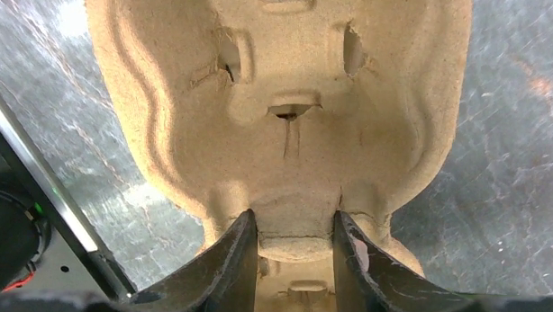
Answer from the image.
What's the distance between the spot at pixel (460, 63) and the spot at pixel (184, 42) (centimeters)? Roughly is fine.
I get 9 cm.
quick check: the spot at pixel (471, 265) or the spot at pixel (184, 42) closer to cam?
It's the spot at pixel (184, 42).
What's the depth to the spot at pixel (460, 63) (centimeters)? Roughly is fine.
It's 11 cm away.
I'd like to know the distance between the spot at pixel (403, 123) and the spot at pixel (471, 265). [centimeters] Roughly is fine.
25 cm
What is the range offset of the spot at pixel (537, 292) behind the spot at pixel (480, 75) (centimeters)? Roughly is fine.
7 cm more distance.
How far into the scene is the spot at pixel (403, 123), counting from the camera (centimeters)? Roughly is fine.
Its depth is about 12 cm.
depth of the spot at pixel (172, 22)
[centimeters] Roughly is fine.
It's roughly 13 cm from the lens.
